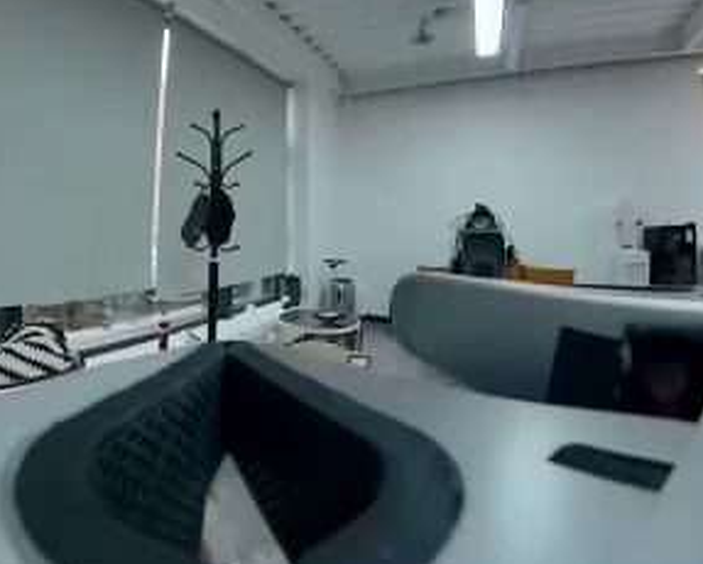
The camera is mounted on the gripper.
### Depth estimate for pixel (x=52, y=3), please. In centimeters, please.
98.0 cm

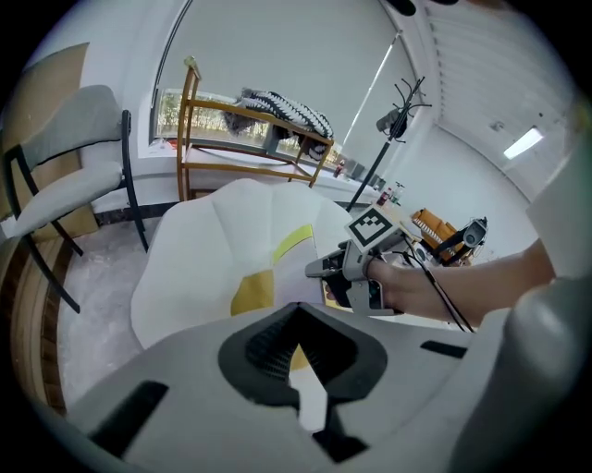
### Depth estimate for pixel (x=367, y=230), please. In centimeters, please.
19.1 cm

